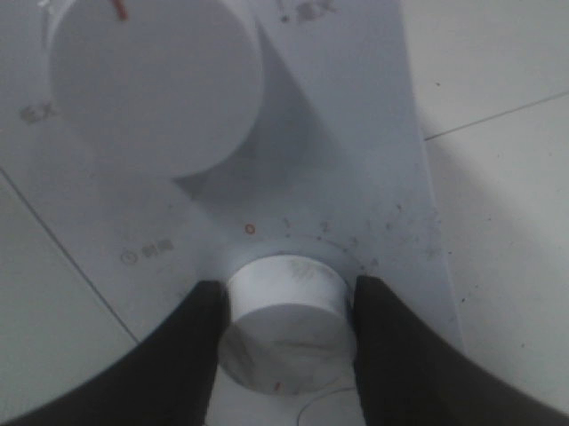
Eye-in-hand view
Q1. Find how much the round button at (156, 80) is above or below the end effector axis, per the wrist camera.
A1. 0.063 meters up.

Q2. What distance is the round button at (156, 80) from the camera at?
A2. Approx. 0.081 meters.

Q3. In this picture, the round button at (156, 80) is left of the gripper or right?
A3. Left.

